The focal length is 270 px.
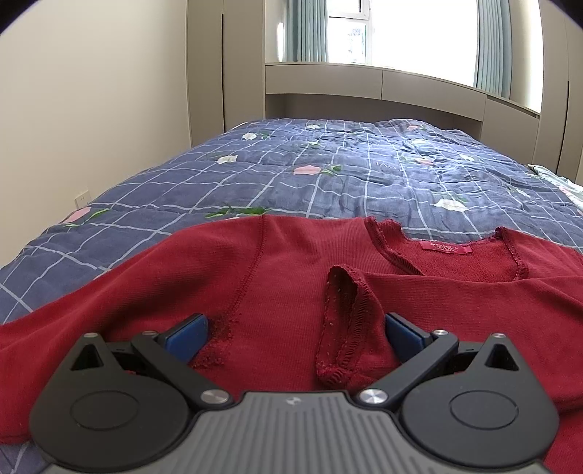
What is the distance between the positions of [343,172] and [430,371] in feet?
1.23

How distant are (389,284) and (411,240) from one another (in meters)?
0.10

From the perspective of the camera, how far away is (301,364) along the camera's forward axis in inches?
4.96

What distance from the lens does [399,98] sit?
1.32 metres

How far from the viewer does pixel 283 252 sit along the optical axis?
209 mm

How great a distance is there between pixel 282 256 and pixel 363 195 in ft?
0.59

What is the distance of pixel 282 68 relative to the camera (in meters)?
1.36

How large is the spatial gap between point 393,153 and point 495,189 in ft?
0.88

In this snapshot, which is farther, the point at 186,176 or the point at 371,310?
the point at 186,176

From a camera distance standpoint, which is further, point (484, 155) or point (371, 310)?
point (484, 155)

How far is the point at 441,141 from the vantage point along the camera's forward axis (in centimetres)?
74.6

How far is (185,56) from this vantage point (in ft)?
4.40

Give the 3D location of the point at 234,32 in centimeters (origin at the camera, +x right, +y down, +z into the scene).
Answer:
(-37.6, -135.6, 123.5)

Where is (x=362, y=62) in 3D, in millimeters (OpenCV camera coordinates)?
(530, -1484, 1691)

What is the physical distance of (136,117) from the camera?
44.24 inches

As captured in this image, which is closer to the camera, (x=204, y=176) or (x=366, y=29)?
(x=204, y=176)

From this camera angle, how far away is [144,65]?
1041 millimetres
